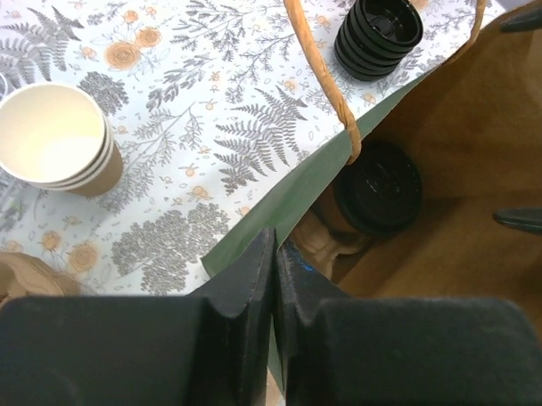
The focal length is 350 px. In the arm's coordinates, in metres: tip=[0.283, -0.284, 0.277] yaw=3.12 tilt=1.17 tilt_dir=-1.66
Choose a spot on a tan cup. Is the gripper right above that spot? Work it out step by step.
Tan cup: pixel (59, 148)
Where the gripper would land: (240, 274)
Gap right in the image ≈ -0.162 m
Gap up in the image ≈ 0.095 m
Image right, in the arm's axes = (cos(yaw), sin(yaw)) = (cos(3.12), sin(3.12)) = (-1.000, 0.022)
Image up, in the arm's axes = (-sin(yaw), cos(yaw)) = (-0.022, -1.000)
Move = gap right · image right + gap up · image up = -0.162 · (-1.000, 0.022) + 0.095 · (-0.022, -1.000) = (0.160, -0.099) m
Goal = tip + move = (0.283, -0.284) + (0.160, -0.099) = (0.443, -0.383) m
Length of the move = √(0.160² + (-0.099)²) = 0.188 m
Lined up (within 0.02 m)? 0.188 ≥ 0.02, so no
